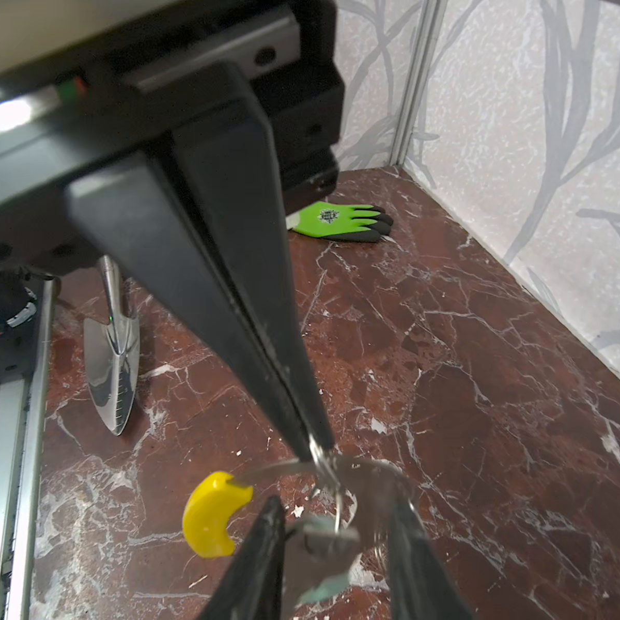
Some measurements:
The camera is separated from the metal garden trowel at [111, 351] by 415mm.
